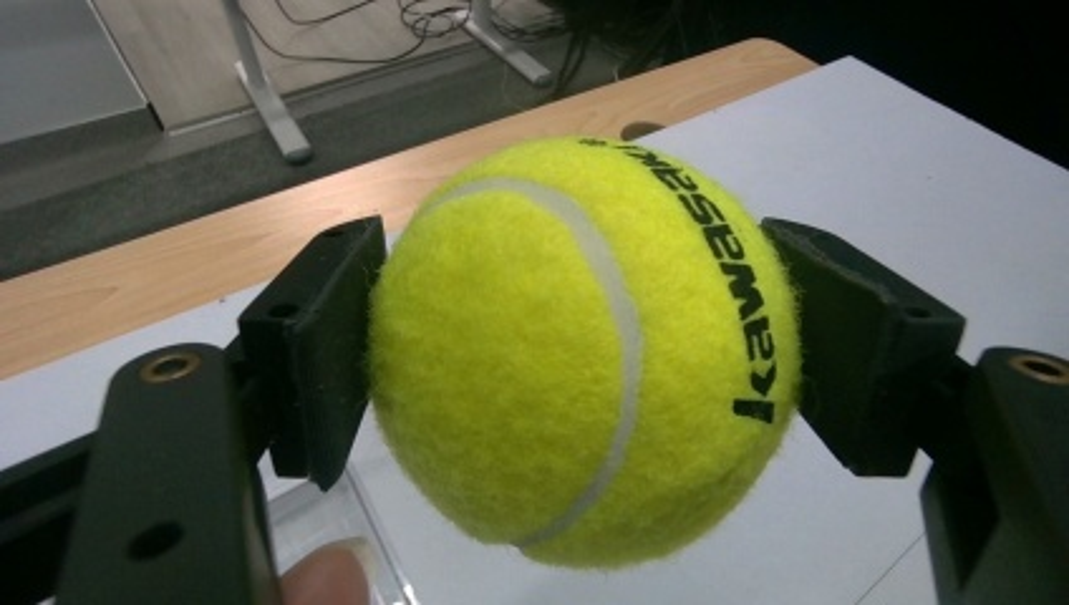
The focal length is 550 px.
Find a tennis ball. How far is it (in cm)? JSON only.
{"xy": [583, 331], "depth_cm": 7.3}
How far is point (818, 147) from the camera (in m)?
0.443
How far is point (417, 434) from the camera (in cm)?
8.5
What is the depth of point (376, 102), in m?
1.622
